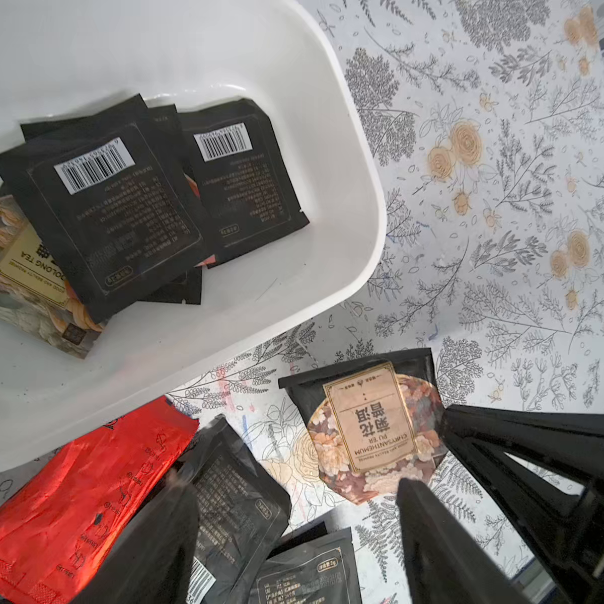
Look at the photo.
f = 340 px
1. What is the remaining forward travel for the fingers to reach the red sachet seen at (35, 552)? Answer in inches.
roughly 1.1 inches
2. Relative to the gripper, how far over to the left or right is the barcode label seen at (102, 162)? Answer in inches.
left by 3.9 inches
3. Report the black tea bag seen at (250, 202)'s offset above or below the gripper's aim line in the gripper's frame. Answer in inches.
up by 1.7 inches
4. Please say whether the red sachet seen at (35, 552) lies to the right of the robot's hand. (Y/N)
N
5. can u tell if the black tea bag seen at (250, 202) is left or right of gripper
left
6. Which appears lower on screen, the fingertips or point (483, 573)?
point (483, 573)
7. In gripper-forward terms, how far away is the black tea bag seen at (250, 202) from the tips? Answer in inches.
roughly 6.5 inches
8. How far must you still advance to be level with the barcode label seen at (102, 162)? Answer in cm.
roughly 12.8 centimetres
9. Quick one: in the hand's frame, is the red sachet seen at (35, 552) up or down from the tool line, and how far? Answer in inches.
down by 2.9 inches
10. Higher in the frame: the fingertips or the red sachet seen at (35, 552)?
the fingertips
